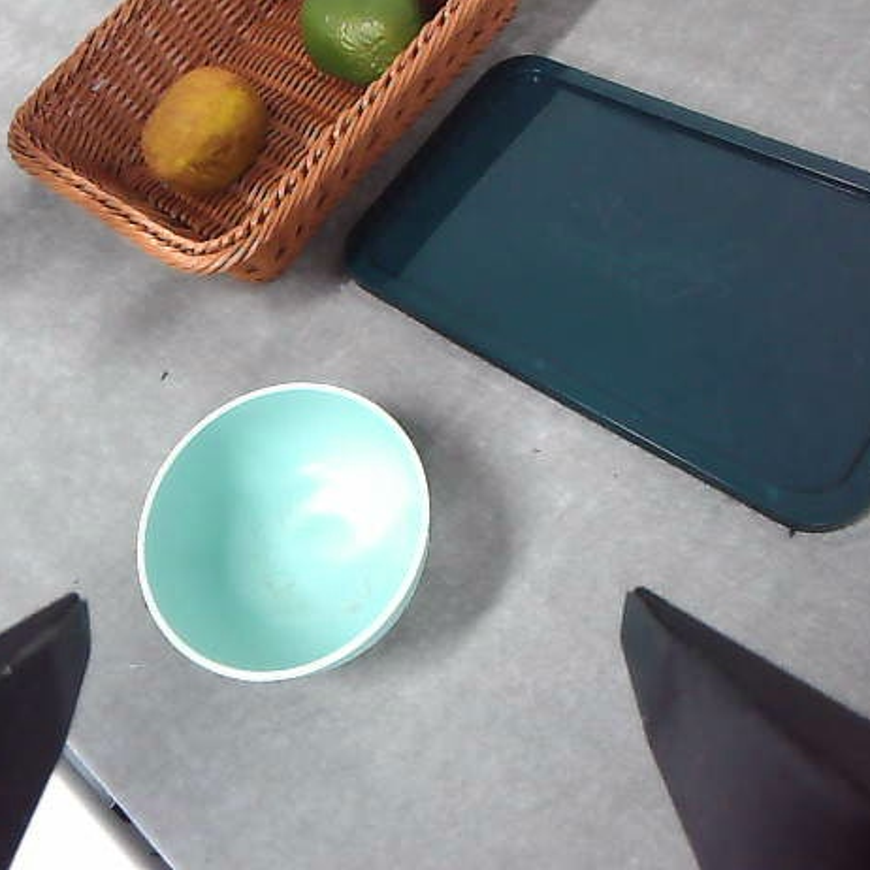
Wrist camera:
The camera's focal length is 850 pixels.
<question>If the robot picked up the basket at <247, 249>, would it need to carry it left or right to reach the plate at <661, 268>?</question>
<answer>right</answer>
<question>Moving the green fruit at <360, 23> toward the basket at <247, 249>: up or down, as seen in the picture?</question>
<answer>down</answer>
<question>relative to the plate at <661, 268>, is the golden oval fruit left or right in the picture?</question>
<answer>left</answer>
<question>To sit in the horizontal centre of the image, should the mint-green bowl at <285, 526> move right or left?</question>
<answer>right</answer>
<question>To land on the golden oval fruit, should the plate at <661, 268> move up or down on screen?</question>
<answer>up</answer>
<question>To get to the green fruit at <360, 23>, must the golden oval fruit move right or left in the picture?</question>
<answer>right</answer>
